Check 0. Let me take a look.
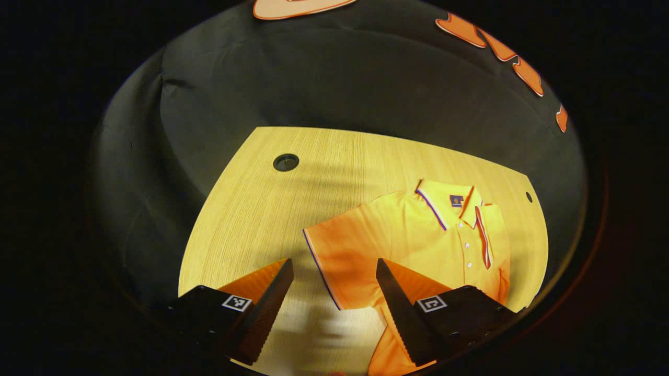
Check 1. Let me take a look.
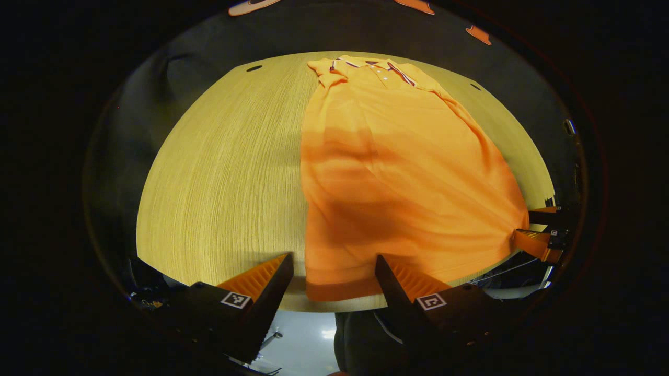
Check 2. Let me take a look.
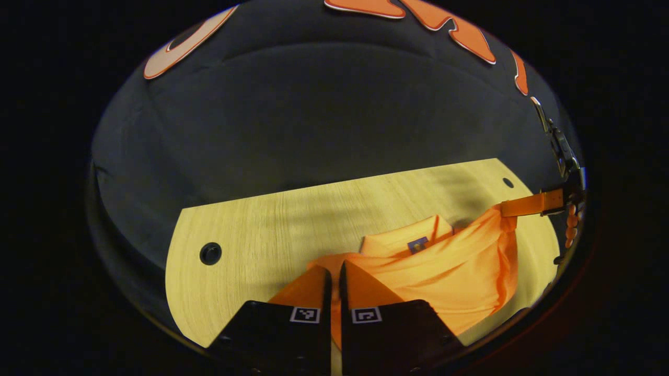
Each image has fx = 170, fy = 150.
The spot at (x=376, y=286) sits 94 mm from the camera.
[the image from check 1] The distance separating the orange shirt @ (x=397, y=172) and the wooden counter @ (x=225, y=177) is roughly 204 mm.
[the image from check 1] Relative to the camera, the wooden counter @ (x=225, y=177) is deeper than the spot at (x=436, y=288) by 97 mm.
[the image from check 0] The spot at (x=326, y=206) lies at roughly 284 mm from the camera.
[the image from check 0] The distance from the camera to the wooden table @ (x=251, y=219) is 258 mm.
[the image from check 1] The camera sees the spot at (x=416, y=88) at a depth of 256 mm.
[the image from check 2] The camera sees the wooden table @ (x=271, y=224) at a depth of 297 mm.
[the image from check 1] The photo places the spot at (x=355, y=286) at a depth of 131 mm.
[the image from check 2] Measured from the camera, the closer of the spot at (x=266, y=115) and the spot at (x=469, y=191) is the spot at (x=266, y=115).
